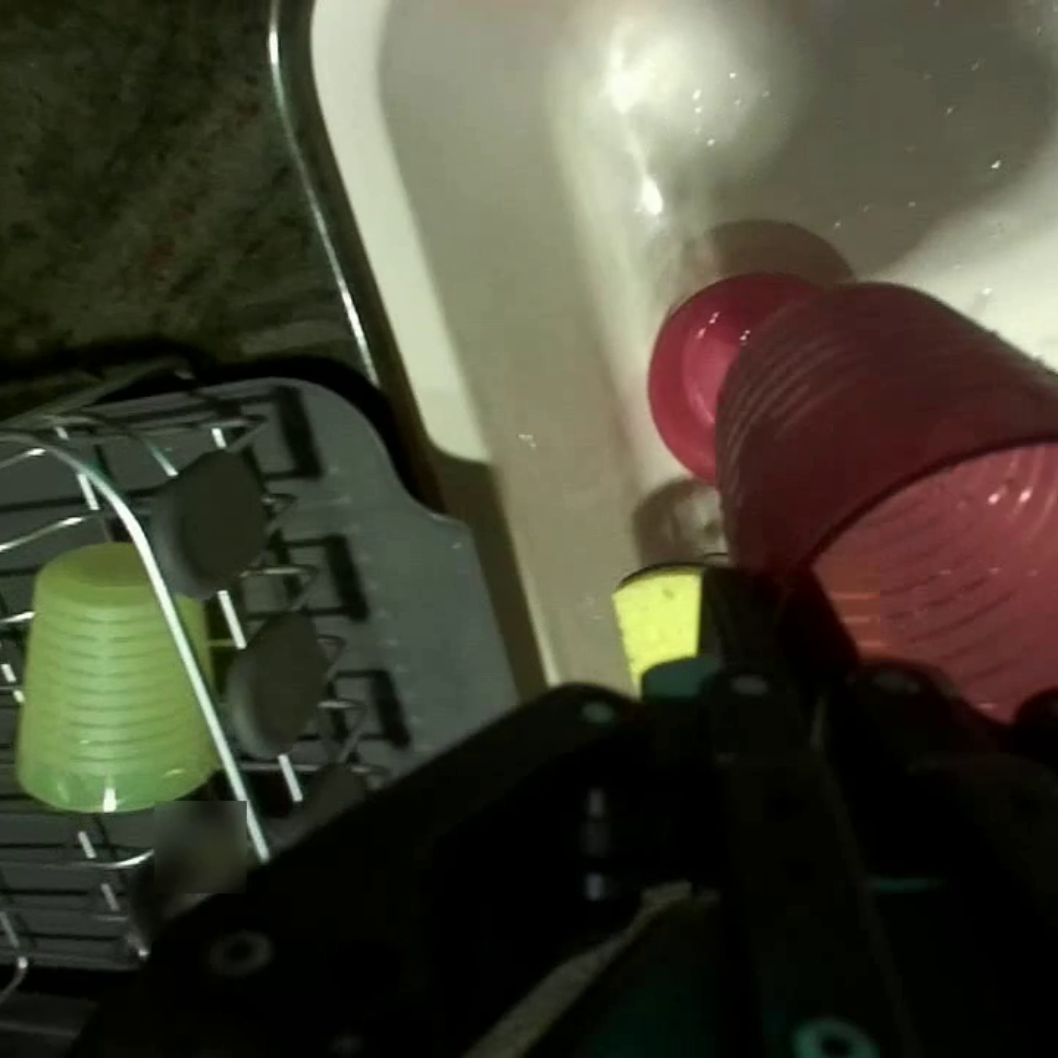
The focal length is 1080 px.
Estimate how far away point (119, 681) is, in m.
0.40
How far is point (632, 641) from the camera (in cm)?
50.5
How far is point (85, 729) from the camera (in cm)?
39.9
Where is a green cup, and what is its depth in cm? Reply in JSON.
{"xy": [116, 754], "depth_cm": 40.2}
